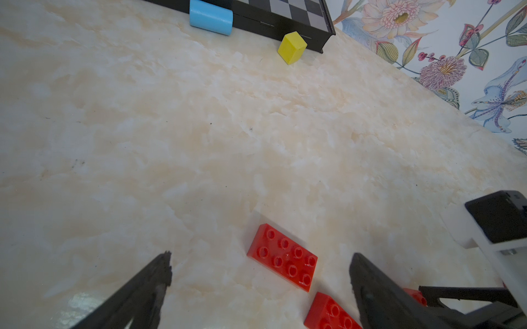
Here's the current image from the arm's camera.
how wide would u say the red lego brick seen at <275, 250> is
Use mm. About 32 mm across.
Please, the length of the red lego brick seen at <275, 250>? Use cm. 6.7 cm end to end.
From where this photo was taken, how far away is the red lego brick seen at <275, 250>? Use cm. The red lego brick seen at <275, 250> sits about 17.6 cm away.
